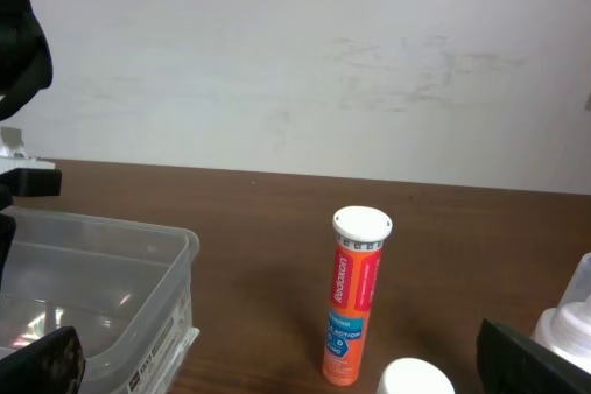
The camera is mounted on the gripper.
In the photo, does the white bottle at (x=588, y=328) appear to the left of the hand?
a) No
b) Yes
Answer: a
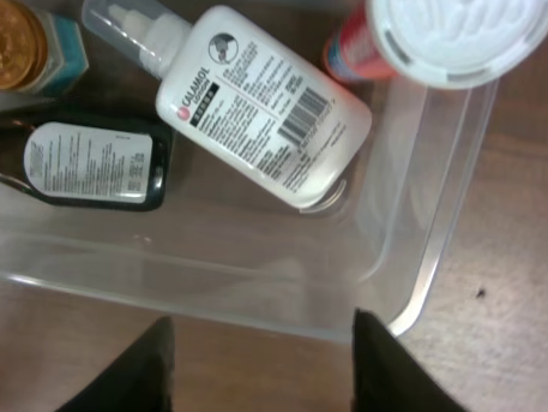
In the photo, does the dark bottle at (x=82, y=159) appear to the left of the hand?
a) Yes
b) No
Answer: a
